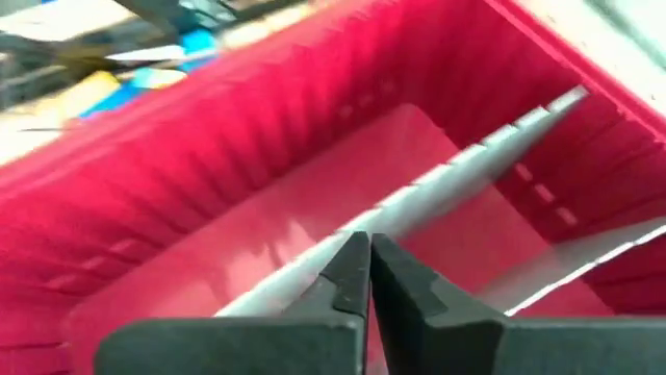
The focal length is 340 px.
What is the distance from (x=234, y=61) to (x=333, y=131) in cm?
15.9

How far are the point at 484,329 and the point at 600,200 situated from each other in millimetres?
304

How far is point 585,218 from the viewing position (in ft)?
0.961

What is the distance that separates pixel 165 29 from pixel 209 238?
344 millimetres

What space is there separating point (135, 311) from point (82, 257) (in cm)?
8.0

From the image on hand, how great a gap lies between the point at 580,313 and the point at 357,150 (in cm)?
28.1

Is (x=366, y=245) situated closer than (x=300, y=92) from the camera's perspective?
Yes

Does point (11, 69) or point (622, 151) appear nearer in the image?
point (622, 151)

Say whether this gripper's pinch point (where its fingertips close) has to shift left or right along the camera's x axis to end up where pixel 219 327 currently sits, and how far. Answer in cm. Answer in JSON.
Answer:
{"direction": "left", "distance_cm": 2.3}

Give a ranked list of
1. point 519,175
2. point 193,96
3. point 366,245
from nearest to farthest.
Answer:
point 366,245
point 193,96
point 519,175

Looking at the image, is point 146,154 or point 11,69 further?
point 11,69

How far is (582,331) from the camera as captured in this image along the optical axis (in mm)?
35

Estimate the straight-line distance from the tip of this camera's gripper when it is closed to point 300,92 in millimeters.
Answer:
214

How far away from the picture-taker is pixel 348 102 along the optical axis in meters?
0.351

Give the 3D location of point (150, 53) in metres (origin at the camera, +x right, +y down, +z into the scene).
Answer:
(-0.281, -0.199, 0.493)

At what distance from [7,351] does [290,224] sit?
25.1 cm

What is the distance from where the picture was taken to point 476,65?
0.315 m

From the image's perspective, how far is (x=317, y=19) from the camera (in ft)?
0.845

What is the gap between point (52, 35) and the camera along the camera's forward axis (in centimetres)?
48.3

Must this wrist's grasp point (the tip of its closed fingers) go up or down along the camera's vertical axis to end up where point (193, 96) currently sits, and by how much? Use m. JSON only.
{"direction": "up", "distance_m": 0.082}

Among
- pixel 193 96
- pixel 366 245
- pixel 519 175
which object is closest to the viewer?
pixel 366 245

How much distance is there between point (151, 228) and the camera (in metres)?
0.314

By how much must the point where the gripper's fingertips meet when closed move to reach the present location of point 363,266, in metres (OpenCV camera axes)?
(-0.005, 0.000, -0.030)

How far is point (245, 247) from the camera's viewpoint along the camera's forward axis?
35.9cm

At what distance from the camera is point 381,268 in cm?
8.5

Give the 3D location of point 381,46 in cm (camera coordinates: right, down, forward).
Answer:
(3.9, -13.2, 31.4)

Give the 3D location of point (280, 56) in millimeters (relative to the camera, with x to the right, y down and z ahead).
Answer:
(-44, -98, 250)
